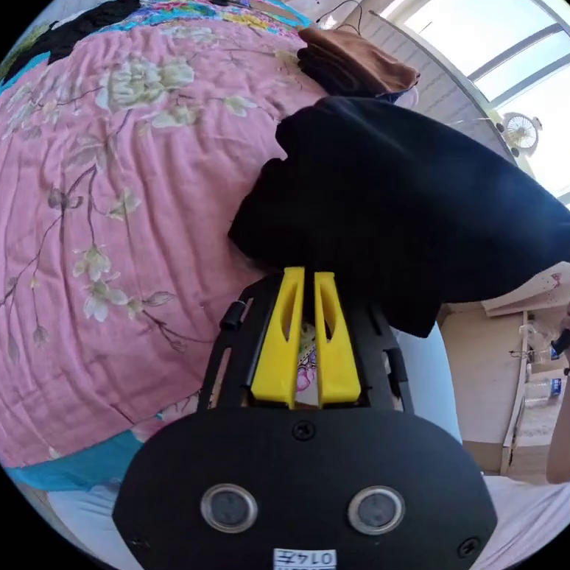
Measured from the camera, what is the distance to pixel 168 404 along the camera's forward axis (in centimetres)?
17.8

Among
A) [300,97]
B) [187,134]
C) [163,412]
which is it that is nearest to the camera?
[163,412]

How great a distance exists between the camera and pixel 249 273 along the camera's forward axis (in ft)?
0.733

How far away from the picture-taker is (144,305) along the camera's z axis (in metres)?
0.176

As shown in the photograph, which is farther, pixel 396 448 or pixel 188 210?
pixel 188 210

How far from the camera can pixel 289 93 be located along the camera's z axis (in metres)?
0.325

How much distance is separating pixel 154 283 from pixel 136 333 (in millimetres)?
51

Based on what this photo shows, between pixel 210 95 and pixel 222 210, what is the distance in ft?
0.757

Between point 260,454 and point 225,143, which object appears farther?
point 225,143

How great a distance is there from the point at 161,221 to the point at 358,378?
22.6cm

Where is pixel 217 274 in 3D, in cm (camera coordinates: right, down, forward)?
(-7.0, -1.0, 21.0)

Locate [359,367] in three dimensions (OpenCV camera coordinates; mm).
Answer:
(26, 30, 69)

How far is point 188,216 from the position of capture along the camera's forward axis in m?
0.207

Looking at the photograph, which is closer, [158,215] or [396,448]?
[396,448]

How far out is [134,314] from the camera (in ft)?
0.559

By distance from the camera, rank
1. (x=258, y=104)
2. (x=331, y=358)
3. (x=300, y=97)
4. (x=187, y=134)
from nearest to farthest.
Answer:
1. (x=331, y=358)
2. (x=187, y=134)
3. (x=258, y=104)
4. (x=300, y=97)

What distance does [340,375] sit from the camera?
6.7cm

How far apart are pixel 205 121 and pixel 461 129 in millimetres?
1647

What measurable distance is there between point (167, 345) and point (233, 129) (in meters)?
0.287

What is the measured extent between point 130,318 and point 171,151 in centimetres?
19.9

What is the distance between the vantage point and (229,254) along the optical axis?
0.717ft

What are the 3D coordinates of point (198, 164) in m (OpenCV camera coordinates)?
(-0.111, -0.144, 0.219)

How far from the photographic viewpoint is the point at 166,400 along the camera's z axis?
0.578 feet
